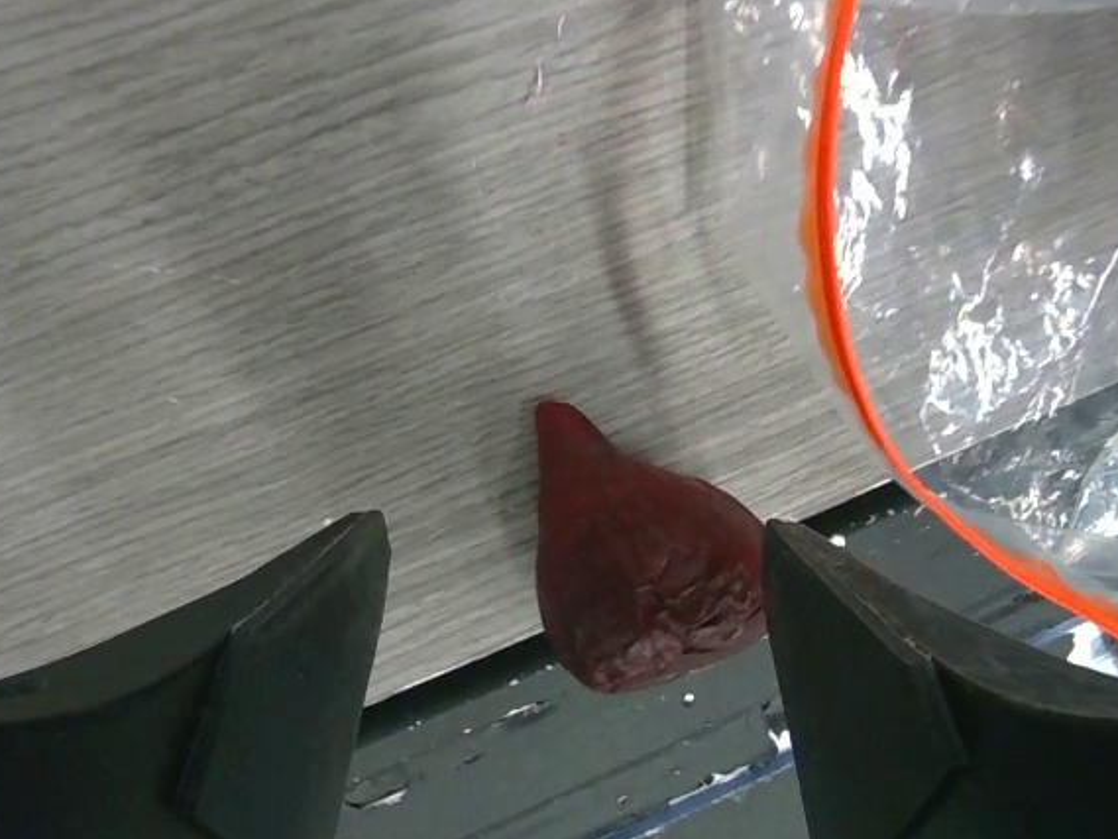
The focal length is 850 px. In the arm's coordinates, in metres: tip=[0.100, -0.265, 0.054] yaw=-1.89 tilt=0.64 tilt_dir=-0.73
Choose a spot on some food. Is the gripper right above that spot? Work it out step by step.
Food: at (651, 600)
Spot straight below the gripper: (527, 482)
Gap right in the image ≈ 0.016 m
Gap up in the image ≈ -0.014 m
Image right, in the arm's axes = (cos(yaw), sin(yaw)) = (cos(-1.89), sin(-1.89)) = (-0.314, -0.949)
Image up, in the arm's axes = (-sin(yaw), cos(yaw)) = (0.949, -0.314)
Move = gap right * image right + gap up * image up = 0.016 * (-0.314, -0.949) + (-0.014) * (0.949, -0.314) = (-0.018, -0.011) m
Target = tip + move = (0.100, -0.265) + (-0.018, -0.011) = (0.082, -0.276) m
Length of the move = sqrt((-0.018)^2 + (-0.011)^2) = 0.021 m
Lined up (within 0.02 m)? 0.021 >= 0.02, so no
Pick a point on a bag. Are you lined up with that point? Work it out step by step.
Bag: at (1103, 173)
Spot straight below the gripper: (527, 482)
Gap right in the image ≈ 0.145 m
Gap up in the image ≈ 0.064 m
Image right, in the arm's axes = (cos(yaw), sin(yaw)) = (cos(-1.89), sin(-1.89)) = (-0.314, -0.949)
Image up, in the arm's axes = (-sin(yaw), cos(yaw)) = (0.949, -0.314)
Move = gap right * image right + gap up * image up = 0.145 * (-0.314, -0.949) + 0.064 * (0.949, -0.314) = (0.015, -0.158) m
Target = tip + move = (0.100, -0.265) + (0.015, -0.158) = (0.115, -0.423) m
Length of the move = sqrt(0.015^2 + (-0.158)^2) = 0.159 m
Lined up (within 0.02 m)? 0.159 >= 0.02, so no
